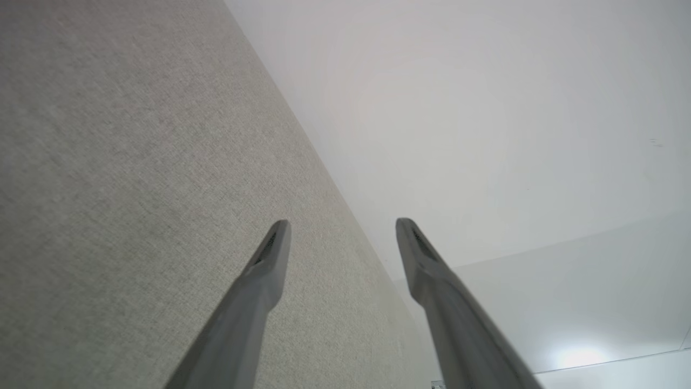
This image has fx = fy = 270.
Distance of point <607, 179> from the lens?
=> 58.7 cm
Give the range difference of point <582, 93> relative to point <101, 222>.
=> 36.7 cm
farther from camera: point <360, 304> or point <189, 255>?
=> Point <360, 304>
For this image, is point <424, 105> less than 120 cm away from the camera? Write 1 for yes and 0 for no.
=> 1
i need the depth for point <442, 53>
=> 48.9 cm
